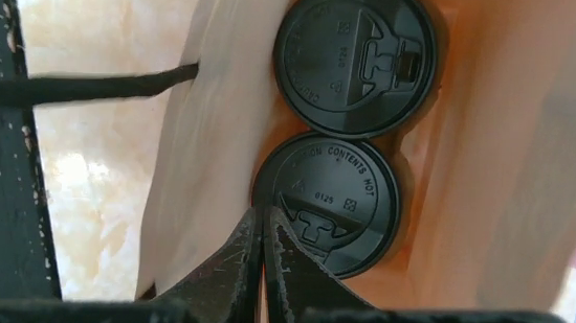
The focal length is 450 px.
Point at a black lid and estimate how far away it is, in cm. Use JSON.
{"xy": [326, 179], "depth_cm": 26.1}
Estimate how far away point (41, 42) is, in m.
0.29
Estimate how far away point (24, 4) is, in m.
0.28
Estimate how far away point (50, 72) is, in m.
0.30
